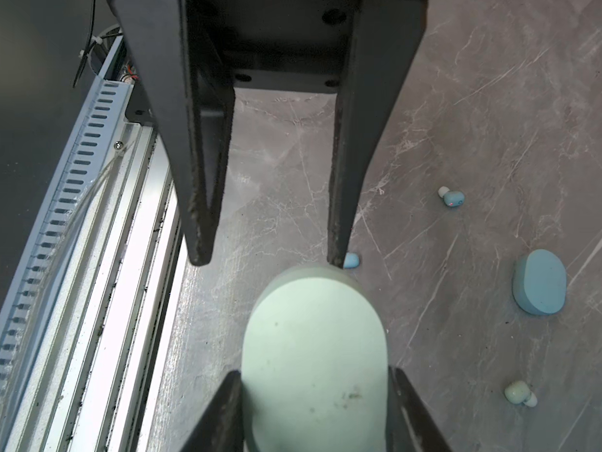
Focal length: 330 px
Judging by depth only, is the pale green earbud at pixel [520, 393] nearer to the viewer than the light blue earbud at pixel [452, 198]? Yes.
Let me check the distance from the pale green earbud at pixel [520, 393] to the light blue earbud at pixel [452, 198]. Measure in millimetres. Around 177 millimetres.
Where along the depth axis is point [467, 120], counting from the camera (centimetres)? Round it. About 40 centimetres.
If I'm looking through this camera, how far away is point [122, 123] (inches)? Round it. Looks like 15 inches.
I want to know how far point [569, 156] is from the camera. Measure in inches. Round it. Maybe 15 inches.
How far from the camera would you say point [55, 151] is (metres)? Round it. I'd estimate 0.37 metres.
